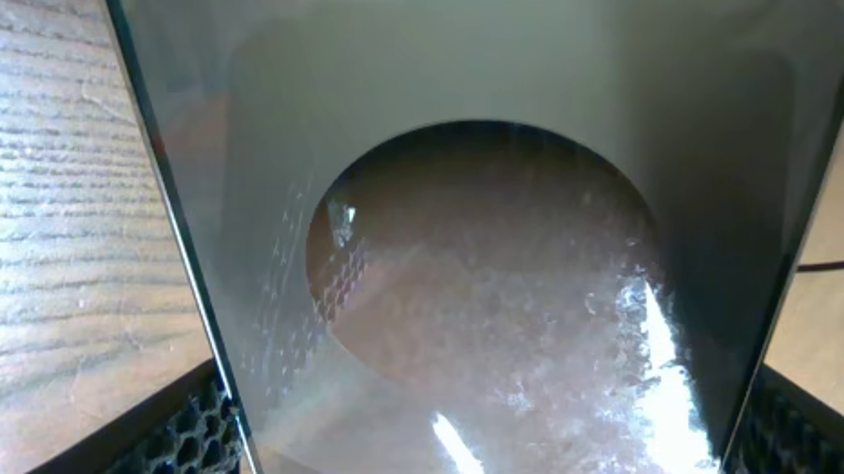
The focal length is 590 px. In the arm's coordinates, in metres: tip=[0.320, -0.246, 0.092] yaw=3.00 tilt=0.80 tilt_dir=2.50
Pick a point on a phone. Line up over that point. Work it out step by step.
Phone: at (491, 67)
Where the gripper would land: (484, 395)
Gap right in the picture ≈ 0.017 m
Gap up in the picture ≈ 0.047 m
Picture right, in the arm's axes = (cos(yaw), sin(yaw)) = (cos(3.00), sin(3.00)) = (-0.990, 0.141)
Picture up, in the arm's axes = (-sin(yaw), cos(yaw)) = (-0.141, -0.990)
Move = gap right × picture right + gap up × picture up = 0.017 × (-0.990, 0.141) + 0.047 × (-0.141, -0.990) = (-0.023, -0.044) m
Target = tip + move = (0.320, -0.246) + (-0.023, -0.044) = (0.297, -0.290) m
Distance to move = √((-0.023)² + (-0.044)²) = 0.050 m
Lined up before moving (within 0.02 m)? 0.050 ≥ 0.02, so no
